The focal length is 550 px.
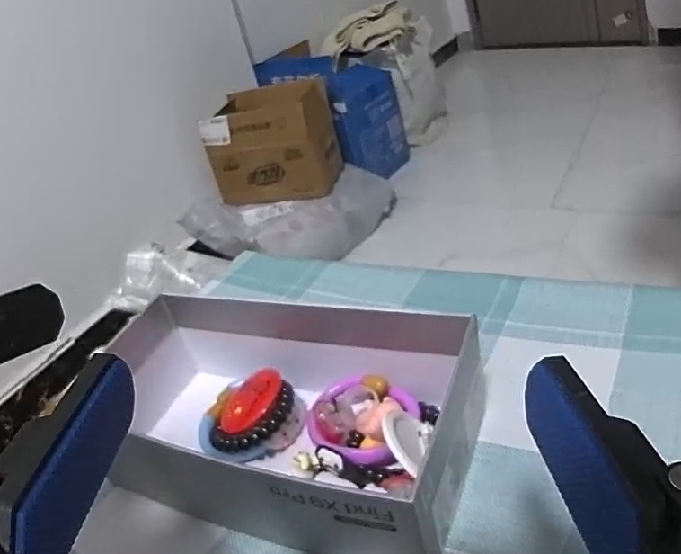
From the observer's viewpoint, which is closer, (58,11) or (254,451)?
(254,451)

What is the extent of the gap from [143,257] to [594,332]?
3.250 feet

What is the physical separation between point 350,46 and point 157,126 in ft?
1.912

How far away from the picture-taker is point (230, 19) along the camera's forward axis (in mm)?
1284

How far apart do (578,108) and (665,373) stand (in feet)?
5.183

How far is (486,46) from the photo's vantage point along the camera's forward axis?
2.428 m

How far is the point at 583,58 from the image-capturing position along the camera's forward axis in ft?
6.552

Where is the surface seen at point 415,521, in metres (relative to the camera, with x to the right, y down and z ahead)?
(0.025, 0.081, 0.170)

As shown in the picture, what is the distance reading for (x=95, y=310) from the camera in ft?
3.615

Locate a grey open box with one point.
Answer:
(435,385)

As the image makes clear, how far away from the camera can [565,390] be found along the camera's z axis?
92 millimetres

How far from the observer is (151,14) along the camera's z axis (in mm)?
1084

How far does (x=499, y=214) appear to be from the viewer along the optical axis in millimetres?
1219

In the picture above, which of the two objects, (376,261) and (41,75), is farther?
(376,261)

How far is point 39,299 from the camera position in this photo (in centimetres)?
15.1

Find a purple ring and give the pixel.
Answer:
[340,416]

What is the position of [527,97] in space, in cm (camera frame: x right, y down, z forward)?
(65.3, -60.5, 176.5)

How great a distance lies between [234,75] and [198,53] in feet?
0.438
